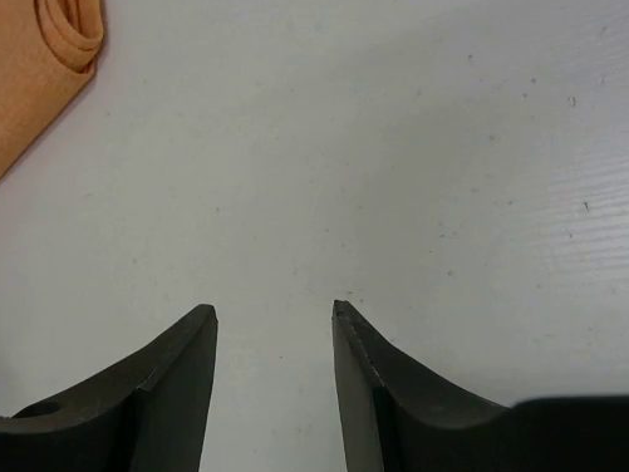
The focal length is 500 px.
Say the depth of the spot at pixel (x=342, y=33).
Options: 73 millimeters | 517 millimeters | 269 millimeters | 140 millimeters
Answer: 269 millimeters
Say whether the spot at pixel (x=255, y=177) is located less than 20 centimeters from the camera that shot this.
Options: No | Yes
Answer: No
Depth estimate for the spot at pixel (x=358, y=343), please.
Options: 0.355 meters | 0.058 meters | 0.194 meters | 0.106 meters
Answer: 0.106 meters
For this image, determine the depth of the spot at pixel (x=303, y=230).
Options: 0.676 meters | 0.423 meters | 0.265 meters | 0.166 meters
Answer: 0.265 meters
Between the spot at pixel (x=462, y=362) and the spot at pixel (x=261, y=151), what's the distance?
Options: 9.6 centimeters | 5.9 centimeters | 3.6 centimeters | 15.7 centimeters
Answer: 15.7 centimeters
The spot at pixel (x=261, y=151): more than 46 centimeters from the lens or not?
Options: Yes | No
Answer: No
